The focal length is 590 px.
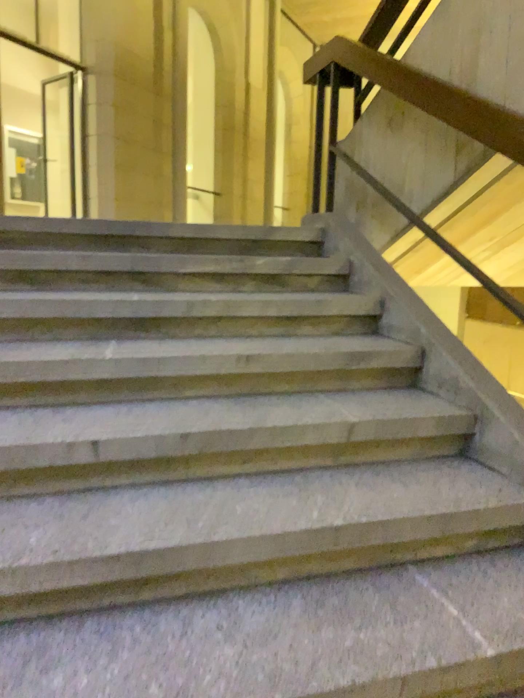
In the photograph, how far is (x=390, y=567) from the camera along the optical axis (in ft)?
4.94

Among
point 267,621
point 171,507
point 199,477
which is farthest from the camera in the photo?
point 199,477

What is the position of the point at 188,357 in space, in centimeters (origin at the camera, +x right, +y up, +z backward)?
(-24, -5, -190)

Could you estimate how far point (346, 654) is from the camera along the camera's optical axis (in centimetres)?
118

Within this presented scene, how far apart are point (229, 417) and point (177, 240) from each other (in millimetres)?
1375

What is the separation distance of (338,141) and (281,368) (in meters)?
1.88

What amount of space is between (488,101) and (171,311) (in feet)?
4.49

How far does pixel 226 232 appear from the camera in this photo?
3141mm

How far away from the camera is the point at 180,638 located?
47.7 inches

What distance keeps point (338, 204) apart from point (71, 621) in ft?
8.77

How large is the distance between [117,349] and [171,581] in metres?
0.78

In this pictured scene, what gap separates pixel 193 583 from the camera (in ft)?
4.48

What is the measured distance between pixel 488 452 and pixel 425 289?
957 mm

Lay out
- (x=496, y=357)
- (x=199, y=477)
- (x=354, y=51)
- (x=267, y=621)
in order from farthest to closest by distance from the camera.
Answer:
(x=354, y=51), (x=496, y=357), (x=199, y=477), (x=267, y=621)

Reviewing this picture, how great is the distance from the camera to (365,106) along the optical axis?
317cm

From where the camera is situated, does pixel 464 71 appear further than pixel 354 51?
No

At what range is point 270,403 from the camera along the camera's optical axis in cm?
189

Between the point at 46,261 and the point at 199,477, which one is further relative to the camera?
the point at 46,261

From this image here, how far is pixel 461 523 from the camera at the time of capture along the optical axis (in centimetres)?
154

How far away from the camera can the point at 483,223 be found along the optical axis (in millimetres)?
2643

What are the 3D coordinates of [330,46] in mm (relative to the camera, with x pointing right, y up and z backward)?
(363, 1545, -3064)

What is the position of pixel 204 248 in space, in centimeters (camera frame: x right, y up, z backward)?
(-27, 45, -286)

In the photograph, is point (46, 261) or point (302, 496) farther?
point (46, 261)
